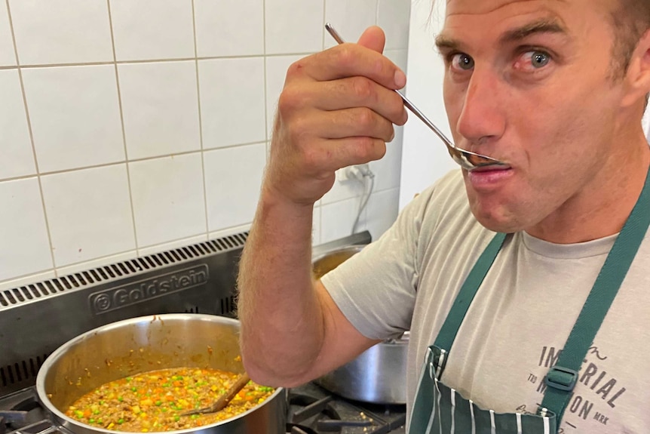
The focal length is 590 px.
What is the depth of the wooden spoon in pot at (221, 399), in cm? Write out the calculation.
Endpoints: (181, 416), (247, 374)
True size ≈ 14.7 cm
Size in the image = √((247 - 181)² + (416 - 374)²) = 78 px
Distance = focal length × true size / size in the image = 590 × 14.7 / 78 = 111.2 cm
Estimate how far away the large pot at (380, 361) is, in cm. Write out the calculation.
Endpoints: (359, 246), (363, 402)
True size ≈ 30.3 cm
Size in the image = √((363 - 359)² + (402 - 246)²) = 156 px
Distance = focal length × true size / size in the image = 590 × 30.3 / 156 = 114.6 cm
